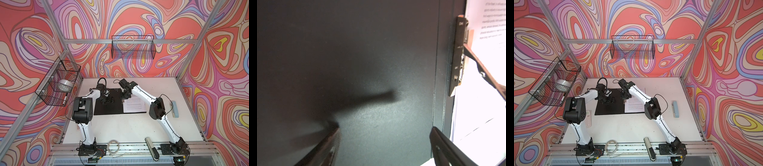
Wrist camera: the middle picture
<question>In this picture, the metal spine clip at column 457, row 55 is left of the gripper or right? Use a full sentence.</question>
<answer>To line up with the metal spine clip at column 457, row 55, the gripper must shift right.</answer>
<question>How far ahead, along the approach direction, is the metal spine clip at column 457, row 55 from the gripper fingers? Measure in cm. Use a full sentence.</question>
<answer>Measured along the approach axis, the fingertips are short of the metal spine clip at column 457, row 55 by 6.4 cm.</answer>
